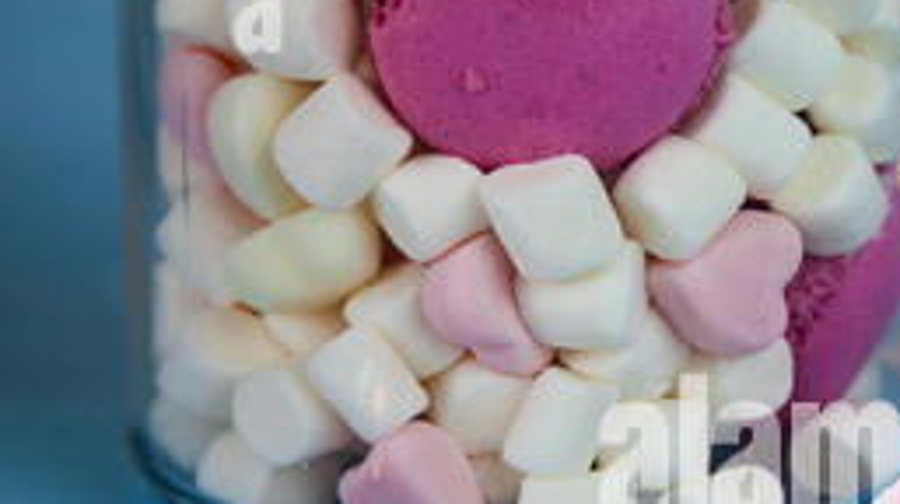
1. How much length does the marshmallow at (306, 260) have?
Roughly 19 mm at its longest.
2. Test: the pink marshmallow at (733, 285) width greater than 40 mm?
nope
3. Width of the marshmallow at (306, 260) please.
About 12 mm.
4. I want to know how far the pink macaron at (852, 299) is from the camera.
Close to 513 mm.
